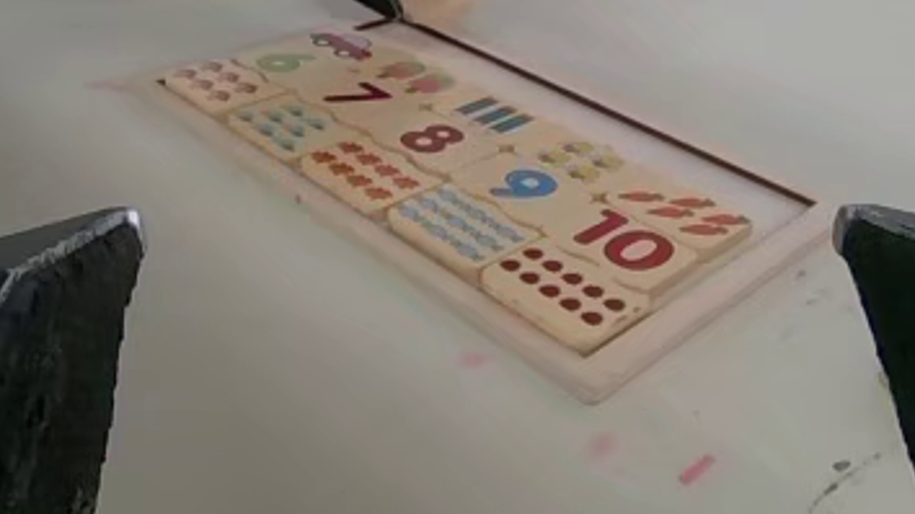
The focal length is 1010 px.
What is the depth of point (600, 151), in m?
0.320
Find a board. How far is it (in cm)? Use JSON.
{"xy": [471, 169], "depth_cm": 30.4}
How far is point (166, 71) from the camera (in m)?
0.361
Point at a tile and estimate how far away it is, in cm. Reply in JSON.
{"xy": [544, 285], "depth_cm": 25.5}
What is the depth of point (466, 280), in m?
0.259
